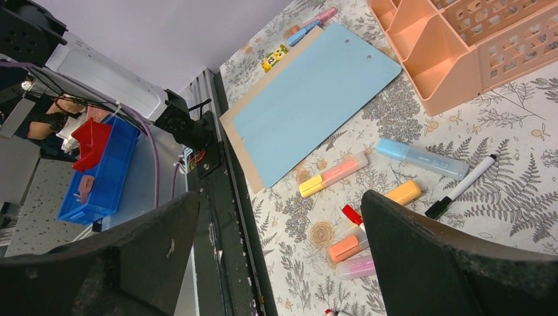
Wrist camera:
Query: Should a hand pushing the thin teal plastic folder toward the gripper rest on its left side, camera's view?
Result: no
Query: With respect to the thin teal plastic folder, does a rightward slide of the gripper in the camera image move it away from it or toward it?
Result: toward it
